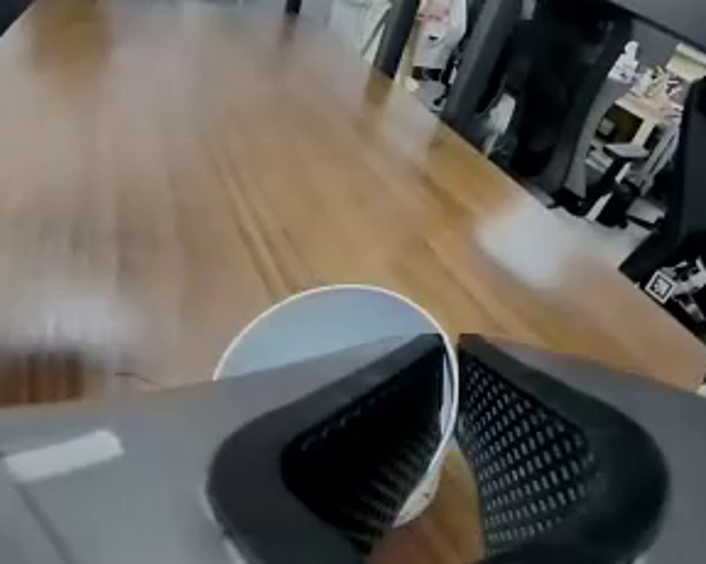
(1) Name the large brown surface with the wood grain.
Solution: A wooden table
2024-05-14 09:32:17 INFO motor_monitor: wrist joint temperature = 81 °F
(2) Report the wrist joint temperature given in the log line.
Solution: 81 °F
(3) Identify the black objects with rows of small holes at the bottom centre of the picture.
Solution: Gripper fingers
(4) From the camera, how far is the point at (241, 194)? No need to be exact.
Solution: 290 mm
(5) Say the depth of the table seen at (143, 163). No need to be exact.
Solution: 286 mm
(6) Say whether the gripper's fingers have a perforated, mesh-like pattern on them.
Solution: Yes, they do.
